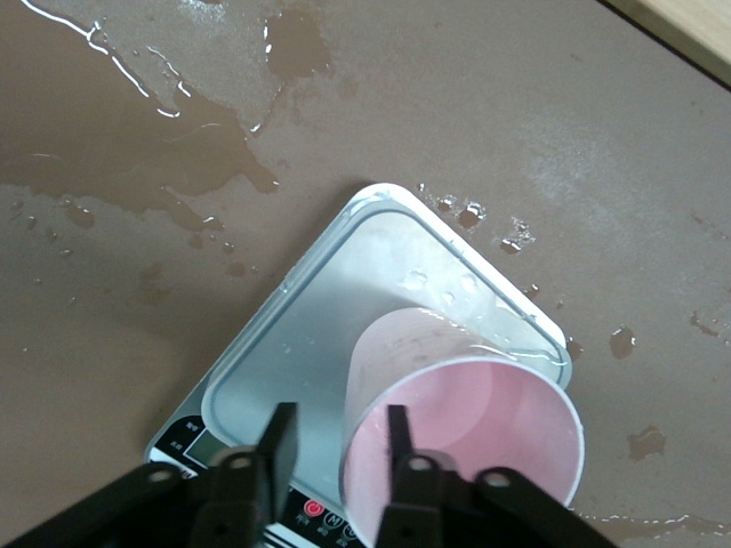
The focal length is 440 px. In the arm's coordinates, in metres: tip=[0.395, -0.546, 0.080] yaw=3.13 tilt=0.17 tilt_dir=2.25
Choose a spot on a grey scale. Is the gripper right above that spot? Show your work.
Grey scale: at (310, 344)
Going straight down, the gripper lands at: (341, 446)
Gap right in the image ≈ -0.011 m
Gap up in the image ≈ 0.022 m
Image right, in the arm's axes = (cos(yaw), sin(yaw)) = (cos(3.13), sin(3.13)) = (-1.000, 0.012)
Image up, in the arm's axes = (-sin(yaw), cos(yaw)) = (-0.012, -1.000)
Move = gap right · image right + gap up · image up = -0.011 · (-1.000, 0.012) + 0.022 · (-0.012, -1.000) = (0.011, -0.022) m
Goal = tip + move = (0.395, -0.546) + (0.011, -0.022) = (0.406, -0.568) m
Length of the move = √(0.011² + (-0.022)²) = 0.025 m
Lined up (within 0.02 m)? 0.025 ≥ 0.02, so no
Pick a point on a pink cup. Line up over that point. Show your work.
Pink cup: at (480, 424)
Going straight down, the gripper lands at: (341, 446)
Gap right in the image ≈ 0.065 m
Gap up in the image ≈ -0.015 m, after correcting for the viewing angle (in raw pixels, the point is above the landing spot)
Image right, in the arm's axes = (cos(yaw), sin(yaw)) = (cos(3.13), sin(3.13)) = (-1.000, 0.012)
Image up, in the arm's axes = (-sin(yaw), cos(yaw)) = (-0.012, -1.000)
Move = gap right · image right + gap up · image up = 0.065 · (-1.000, 0.012) + (-0.015) · (-0.012, -1.000) = (-0.065, 0.016) m
Goal = tip + move = (0.395, -0.546) + (-0.065, 0.016) = (0.330, -0.530) m
Length of the move = √((-0.065)² + 0.016²) = 0.067 m
Already lined up (within 0.02 m)? 0.067 ≥ 0.02, so no
